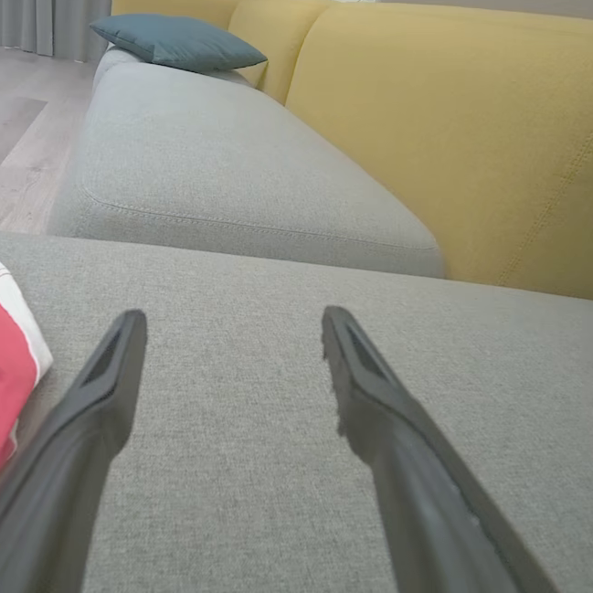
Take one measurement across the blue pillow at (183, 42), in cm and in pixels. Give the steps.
Physical size ≈ 64.1 cm
Edge pixels: (93, 23), (264, 60)
Size in the image = √((264 − 93)² + (60 − 23)²) = 175 px
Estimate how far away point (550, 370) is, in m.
0.325
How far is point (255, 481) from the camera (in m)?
0.195
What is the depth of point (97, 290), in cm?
29.7
